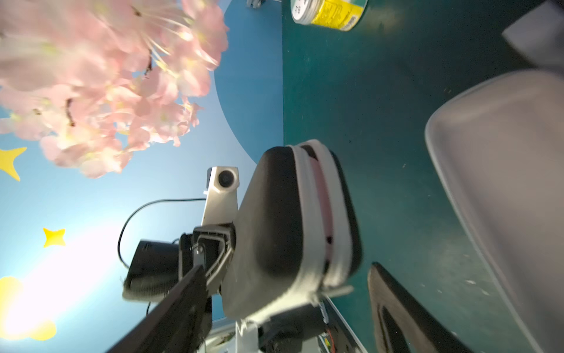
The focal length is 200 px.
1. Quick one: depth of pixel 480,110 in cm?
Looks like 14.2 cm.
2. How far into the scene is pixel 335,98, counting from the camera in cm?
It's about 34.7 cm away.
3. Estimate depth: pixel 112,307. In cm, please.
I'd say 56.6 cm.
